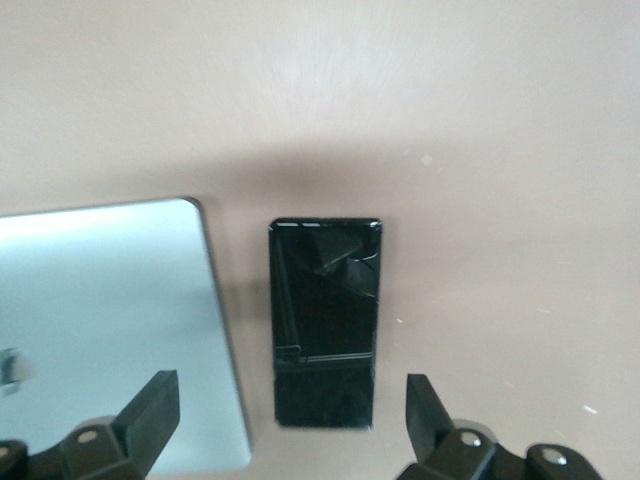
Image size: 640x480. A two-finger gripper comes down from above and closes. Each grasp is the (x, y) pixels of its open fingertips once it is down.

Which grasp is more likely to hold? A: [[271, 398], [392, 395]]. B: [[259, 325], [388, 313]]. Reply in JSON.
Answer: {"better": "B", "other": "off_balance"}

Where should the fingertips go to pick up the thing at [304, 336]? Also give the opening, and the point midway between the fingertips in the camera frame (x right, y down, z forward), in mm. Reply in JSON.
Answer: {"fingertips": [[257, 327], [390, 328]], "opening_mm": 90, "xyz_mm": [1, 59, 263]}

